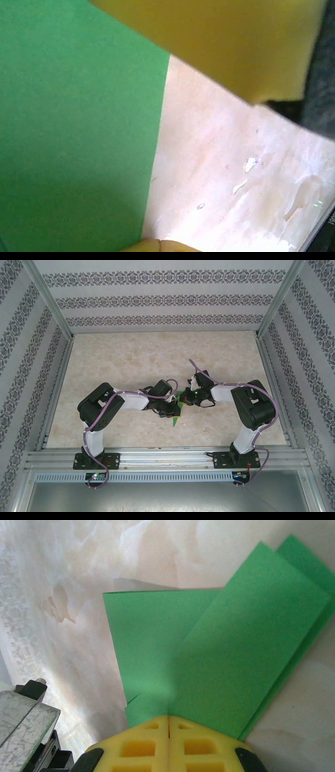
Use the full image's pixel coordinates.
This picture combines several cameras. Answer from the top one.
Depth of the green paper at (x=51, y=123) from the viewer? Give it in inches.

2.2 inches

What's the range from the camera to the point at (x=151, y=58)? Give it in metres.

0.069 metres

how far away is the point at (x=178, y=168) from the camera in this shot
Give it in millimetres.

89 millimetres

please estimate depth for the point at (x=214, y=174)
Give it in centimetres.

10.6 centimetres

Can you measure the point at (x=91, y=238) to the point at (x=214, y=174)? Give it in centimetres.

5.0 centimetres

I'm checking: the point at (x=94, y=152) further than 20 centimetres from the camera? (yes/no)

no

